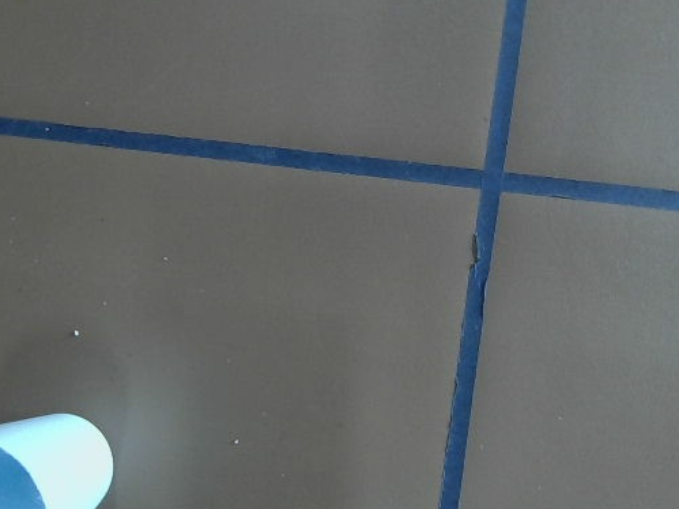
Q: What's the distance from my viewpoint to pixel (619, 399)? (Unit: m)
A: 0.324
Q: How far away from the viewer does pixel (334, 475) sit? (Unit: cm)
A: 33.8
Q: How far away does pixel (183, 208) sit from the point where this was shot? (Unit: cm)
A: 34.6
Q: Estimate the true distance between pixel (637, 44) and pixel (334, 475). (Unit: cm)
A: 27.6
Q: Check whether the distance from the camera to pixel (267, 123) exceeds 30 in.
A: no
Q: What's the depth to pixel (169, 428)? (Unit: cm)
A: 34.6
